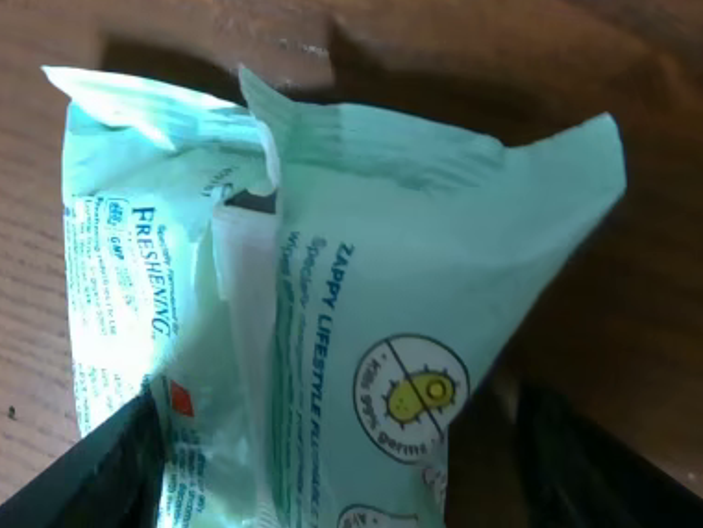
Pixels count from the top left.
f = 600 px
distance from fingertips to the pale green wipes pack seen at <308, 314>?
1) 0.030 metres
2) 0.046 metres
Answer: 1) 0.030 metres
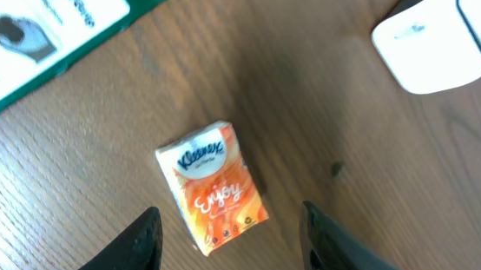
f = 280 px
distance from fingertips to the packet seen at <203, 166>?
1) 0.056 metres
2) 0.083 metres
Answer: 2) 0.083 metres
